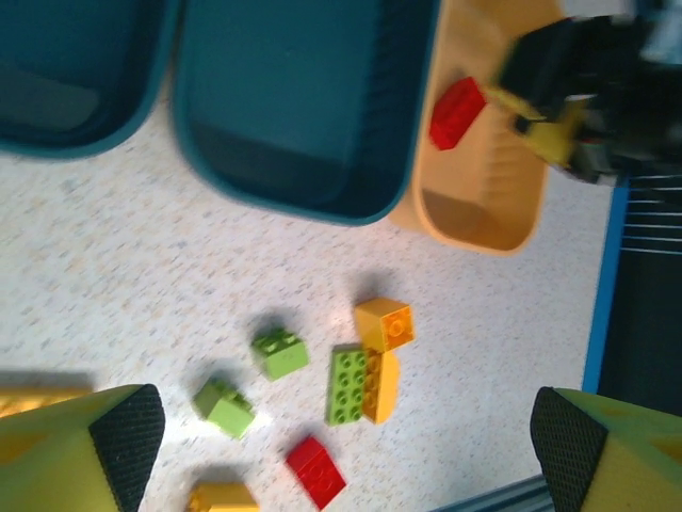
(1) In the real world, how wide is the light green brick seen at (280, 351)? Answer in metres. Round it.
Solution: approx. 0.03 m
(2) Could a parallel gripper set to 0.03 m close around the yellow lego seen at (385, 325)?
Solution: no
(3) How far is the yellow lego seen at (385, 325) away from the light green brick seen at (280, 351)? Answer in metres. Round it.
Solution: approx. 0.09 m
